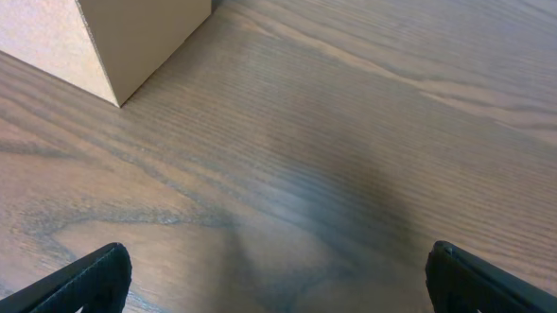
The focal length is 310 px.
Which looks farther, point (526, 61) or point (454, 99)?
point (526, 61)

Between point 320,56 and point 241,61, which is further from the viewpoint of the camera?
point 320,56

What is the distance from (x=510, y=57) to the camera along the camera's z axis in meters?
0.35

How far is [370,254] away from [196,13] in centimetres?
23.9

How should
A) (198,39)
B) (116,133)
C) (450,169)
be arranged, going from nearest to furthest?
(116,133)
(450,169)
(198,39)

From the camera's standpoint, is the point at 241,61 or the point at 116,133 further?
the point at 241,61

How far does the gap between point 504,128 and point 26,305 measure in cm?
35.0

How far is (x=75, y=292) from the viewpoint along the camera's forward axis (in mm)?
74

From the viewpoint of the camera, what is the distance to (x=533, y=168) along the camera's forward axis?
0.27 meters

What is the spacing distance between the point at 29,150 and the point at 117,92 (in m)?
0.07

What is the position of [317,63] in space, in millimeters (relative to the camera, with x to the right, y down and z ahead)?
(36, -86, 284)

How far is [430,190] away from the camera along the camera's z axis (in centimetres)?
23.6

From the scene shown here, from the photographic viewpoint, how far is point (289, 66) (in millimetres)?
276

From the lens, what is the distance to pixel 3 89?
21.2 cm

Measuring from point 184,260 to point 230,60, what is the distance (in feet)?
0.55

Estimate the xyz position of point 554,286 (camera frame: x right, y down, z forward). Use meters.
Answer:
(0.191, 0.090, 0.214)

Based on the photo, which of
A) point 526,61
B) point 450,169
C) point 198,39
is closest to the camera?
point 450,169

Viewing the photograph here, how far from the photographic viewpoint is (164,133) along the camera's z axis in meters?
0.22

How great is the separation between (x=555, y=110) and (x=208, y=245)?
14.35 inches

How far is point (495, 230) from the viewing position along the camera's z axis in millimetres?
228

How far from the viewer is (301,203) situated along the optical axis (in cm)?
21.0

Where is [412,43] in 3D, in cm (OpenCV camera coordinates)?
(14.4, -12.2, 32.8)

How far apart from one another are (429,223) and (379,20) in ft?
0.76
